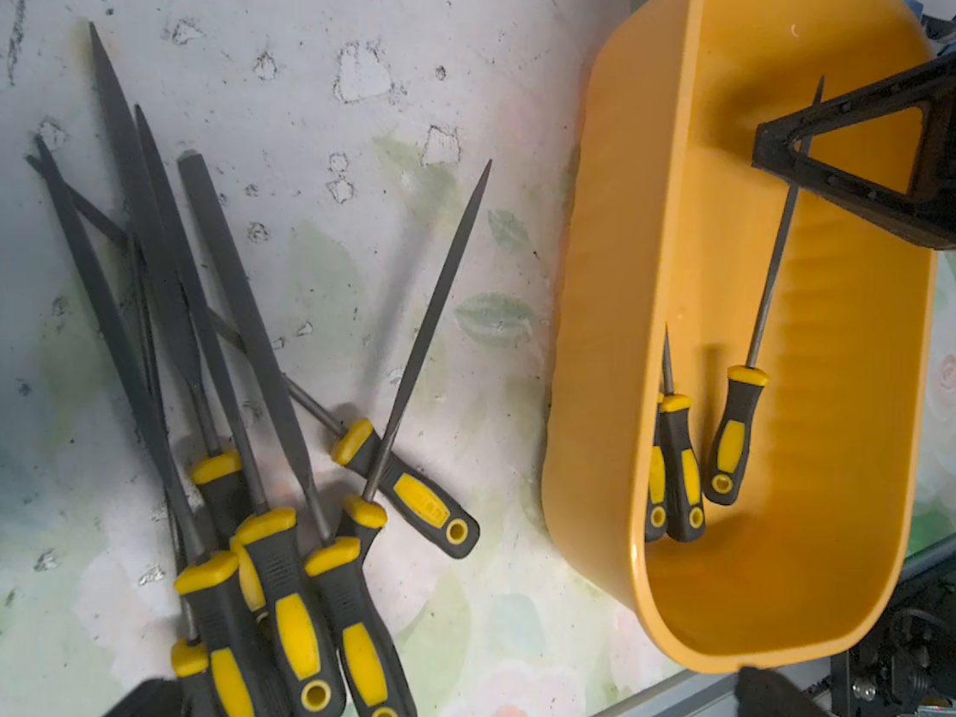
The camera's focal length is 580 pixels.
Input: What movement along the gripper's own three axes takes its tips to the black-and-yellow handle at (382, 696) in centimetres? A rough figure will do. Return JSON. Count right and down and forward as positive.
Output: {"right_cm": -2, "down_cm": 8, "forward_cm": 5}
